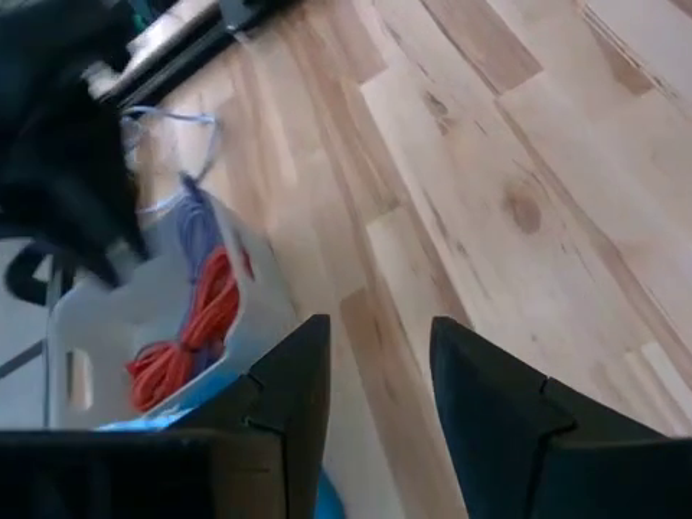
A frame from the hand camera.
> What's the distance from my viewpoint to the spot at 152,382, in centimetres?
37.8cm.
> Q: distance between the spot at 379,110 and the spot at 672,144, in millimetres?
227mm.
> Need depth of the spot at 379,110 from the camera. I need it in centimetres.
42.2cm.
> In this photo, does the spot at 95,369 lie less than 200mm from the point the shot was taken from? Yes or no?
No.
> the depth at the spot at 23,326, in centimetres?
225.9cm.
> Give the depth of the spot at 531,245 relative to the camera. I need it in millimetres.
310mm.
